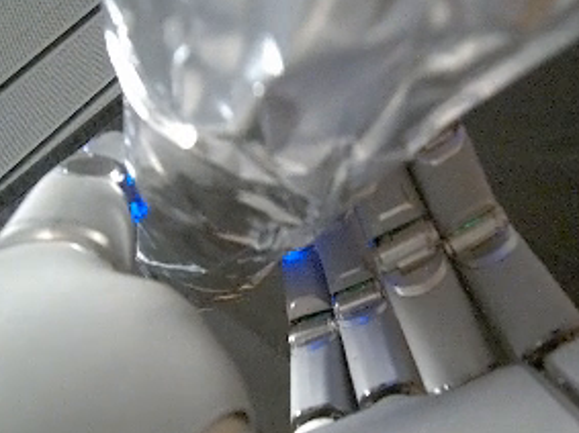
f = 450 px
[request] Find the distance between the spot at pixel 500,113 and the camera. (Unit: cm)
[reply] About 66.7 cm.
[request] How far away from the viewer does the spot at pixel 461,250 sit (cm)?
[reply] About 9.7 cm.
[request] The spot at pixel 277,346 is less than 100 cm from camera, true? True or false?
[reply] True.
